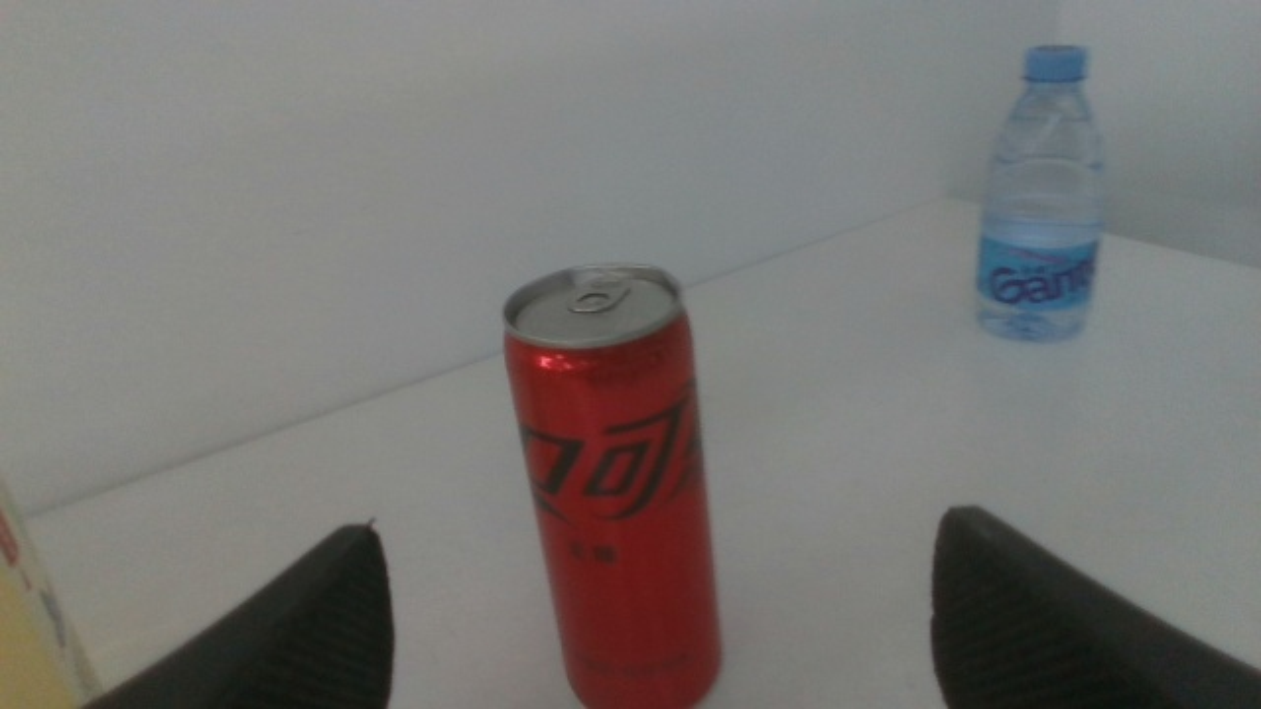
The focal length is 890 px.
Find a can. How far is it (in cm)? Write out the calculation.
Pixel: (607, 483)
Endpoints: (532, 497), (704, 481)
Size in the image = sqrt((704 - 532)^2 + (497 - 481)^2) = 173 px
True size ≈ 5.2 cm
Depth = focal length * true size / size in the image = 890 * 5.2 / 173 = 26.8 cm
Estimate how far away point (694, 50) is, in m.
0.600
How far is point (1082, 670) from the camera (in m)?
0.083
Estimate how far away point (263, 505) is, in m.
0.448
